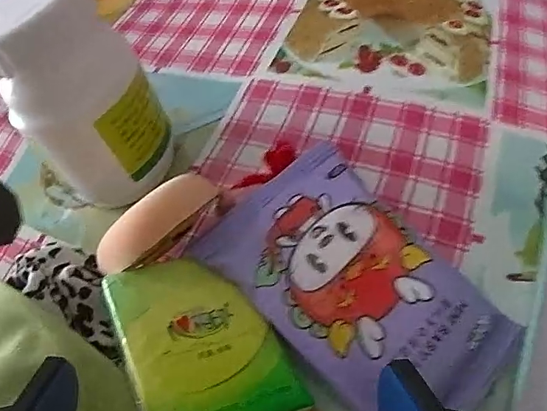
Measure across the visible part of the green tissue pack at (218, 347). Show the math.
Actual size: about 4.5 cm
Edge pixels: (129, 376), (272, 330)
Size in the image = sqrt((272 - 129)^2 + (376 - 330)^2) = 150 px
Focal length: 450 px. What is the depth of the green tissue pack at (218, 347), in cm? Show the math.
Distance from the camera = focal length * actual size / size in the image = 450 * 4.5 / 150 = 13.5 cm
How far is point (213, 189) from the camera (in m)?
0.155
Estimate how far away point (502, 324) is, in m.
0.132
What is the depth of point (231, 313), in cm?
13.9
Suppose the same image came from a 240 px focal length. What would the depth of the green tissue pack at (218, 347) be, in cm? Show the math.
Distance from the camera = focal length * actual size / size in the image = 240 * 4.5 / 150 = 7.2 cm
